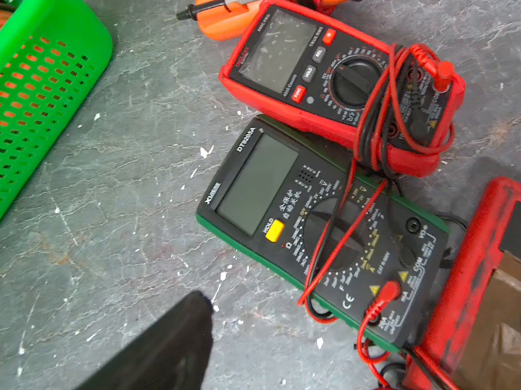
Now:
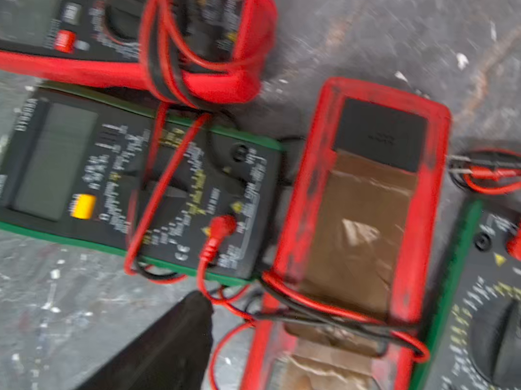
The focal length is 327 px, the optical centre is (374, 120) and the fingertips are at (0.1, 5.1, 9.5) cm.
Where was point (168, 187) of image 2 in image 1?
[349, 238]
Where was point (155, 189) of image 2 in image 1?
[340, 237]
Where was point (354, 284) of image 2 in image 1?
out of view
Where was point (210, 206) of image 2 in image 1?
[380, 267]
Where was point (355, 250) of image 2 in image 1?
[508, 358]
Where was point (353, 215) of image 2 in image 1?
[511, 322]
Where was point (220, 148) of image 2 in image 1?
[398, 216]
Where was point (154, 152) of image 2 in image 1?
[342, 204]
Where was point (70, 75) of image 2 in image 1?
[294, 121]
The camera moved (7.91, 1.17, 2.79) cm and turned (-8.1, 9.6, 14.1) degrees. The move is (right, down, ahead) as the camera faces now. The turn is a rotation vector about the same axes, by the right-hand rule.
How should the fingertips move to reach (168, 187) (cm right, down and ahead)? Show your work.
Match in image 1: (349, 238)
Lens distortion: small
Without the rotation = (349, 238) rotated by (8.1, -9.6, -14.1) degrees = (319, 199)
Disparity in x = 319 - 168 = 151 px
Pixels from centre = 319 - 374 = -55 px
Depth = (focal length * move right - pixels from centre * move ahead) / disparity = (327 * 7.91 - (-55) * 2.79) / 151 = (2586.57 - (-153.45)) / 151 = 2740.02 / 151 = 18.1 cm
Right of the camera ≈ -11.4 cm
Down from the camera ≈ 3.5 cm
Offset = (right, down, depth) - fingertips = (-11.4, 3.5, 18.1) - (0.1, 5.1, 9.5) = (-11.5, -1.6, 8.6) cm
If I closed now, would that point be between the fingertips? no
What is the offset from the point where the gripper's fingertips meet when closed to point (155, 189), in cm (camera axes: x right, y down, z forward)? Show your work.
Match in image 1: (340, 237)
Lens distortion: small
Without the rotation = (340, 237) rotated by (8.1, -9.6, -14.1) degrees = (310, 201)
Disparity in x = 310 - 155 = 155 px
Pixels from centre = 310 - 374 = -64 px
Depth = (focal length * move right - pixels from centre * move ahead) / disparity = (327 * 7.91 - (-64) * 2.79) / 155 = (2586.57 - (-178.56)) / 155 = 2765.13 / 155 = 17.8 cm
Right of the camera ≈ -11.9 cm
Down from the camera ≈ 3.6 cm
Offset = (right, down, depth) - fingertips = (-11.9, 3.6, 17.8) - (0.1, 5.1, 9.5) = (-12.0, -1.5, 8.3) cm
If I closed now, would that point be between the fingertips? no
